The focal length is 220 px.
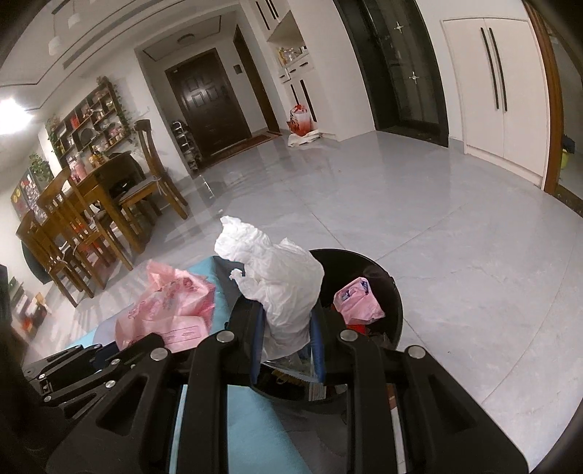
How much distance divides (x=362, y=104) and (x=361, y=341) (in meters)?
2.30

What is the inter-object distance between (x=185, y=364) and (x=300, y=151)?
2216 millimetres

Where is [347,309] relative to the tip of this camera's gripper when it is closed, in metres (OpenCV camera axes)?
(0.078, 0.062, 0.164)

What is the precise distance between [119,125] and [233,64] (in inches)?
99.21

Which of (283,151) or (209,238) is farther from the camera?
(283,151)

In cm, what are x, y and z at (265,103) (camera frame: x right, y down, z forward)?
(-45.4, -250.2, 363.6)

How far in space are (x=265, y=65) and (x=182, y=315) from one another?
10.704ft

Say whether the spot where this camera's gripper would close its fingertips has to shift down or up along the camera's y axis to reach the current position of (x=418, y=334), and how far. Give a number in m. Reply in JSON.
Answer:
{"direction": "down", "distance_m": 0.215}

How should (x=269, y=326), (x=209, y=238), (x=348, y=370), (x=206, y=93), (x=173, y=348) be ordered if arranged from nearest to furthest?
(x=348, y=370) < (x=269, y=326) < (x=173, y=348) < (x=209, y=238) < (x=206, y=93)

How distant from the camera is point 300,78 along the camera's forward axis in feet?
6.27

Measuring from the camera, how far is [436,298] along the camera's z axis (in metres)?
0.53

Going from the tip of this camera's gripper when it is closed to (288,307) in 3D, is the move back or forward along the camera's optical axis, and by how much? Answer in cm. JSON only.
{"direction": "back", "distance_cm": 3.1}

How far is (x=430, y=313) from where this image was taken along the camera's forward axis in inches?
19.97

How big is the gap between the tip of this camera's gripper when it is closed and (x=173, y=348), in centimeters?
9.9

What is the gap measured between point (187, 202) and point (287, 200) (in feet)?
4.19

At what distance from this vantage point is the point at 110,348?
115 mm

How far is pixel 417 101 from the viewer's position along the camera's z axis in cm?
150.6

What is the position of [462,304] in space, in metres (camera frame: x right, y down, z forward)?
(0.489, 0.188, 0.475)

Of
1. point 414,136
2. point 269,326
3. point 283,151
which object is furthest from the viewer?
point 283,151

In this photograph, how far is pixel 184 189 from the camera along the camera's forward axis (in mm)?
2579

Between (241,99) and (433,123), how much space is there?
3577 mm

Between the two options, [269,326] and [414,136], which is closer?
[269,326]

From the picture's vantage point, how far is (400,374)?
0.206 ft

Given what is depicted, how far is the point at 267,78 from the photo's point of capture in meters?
2.62

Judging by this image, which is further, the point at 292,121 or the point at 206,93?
the point at 206,93

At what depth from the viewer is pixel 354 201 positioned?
1.07 meters

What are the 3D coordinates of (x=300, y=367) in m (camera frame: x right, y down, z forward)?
(0.013, 0.157, 0.240)
